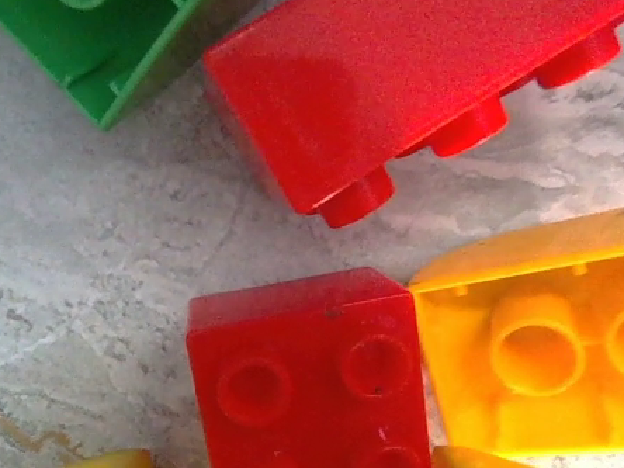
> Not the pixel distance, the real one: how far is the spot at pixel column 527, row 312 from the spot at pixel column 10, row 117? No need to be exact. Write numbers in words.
Three inches.
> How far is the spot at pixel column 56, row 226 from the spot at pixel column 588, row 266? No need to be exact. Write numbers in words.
Three inches.
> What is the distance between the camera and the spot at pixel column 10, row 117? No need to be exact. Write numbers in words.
Three inches.
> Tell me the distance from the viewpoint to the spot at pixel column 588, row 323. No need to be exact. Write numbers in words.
Three inches.
